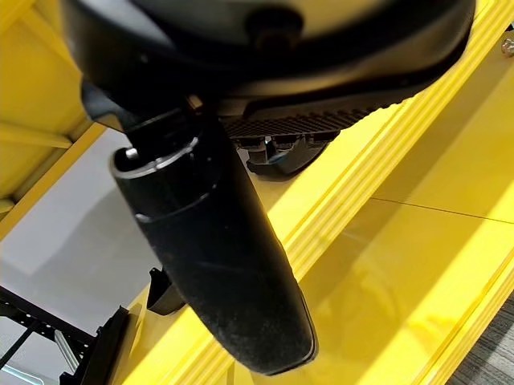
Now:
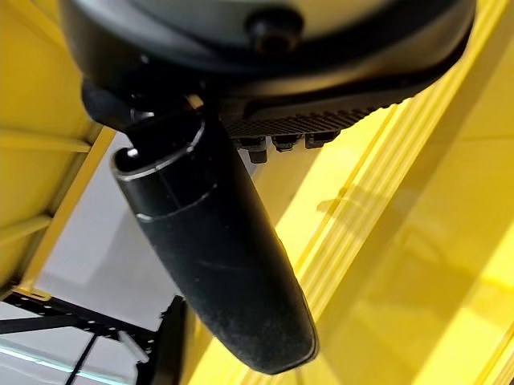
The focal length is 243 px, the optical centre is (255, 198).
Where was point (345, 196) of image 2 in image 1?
hidden
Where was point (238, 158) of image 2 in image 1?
on the gripper
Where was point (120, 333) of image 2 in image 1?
[56, 332]
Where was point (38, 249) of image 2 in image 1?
out of view
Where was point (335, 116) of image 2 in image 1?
on the gripper
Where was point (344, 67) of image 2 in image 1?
on the gripper
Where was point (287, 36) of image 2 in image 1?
on the gripper
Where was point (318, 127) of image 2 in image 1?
on the gripper
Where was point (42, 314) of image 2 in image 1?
out of view
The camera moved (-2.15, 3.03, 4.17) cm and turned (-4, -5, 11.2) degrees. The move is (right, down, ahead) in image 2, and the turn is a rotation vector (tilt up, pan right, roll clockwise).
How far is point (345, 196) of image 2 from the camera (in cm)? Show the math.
Same point in image 1: hidden, so can't triangulate
Depth by eye ≈ 23.2 cm
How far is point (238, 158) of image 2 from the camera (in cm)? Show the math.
Same point in image 1: it moves with the camera, so can't triangulate
Depth by eye ≈ 6.4 cm
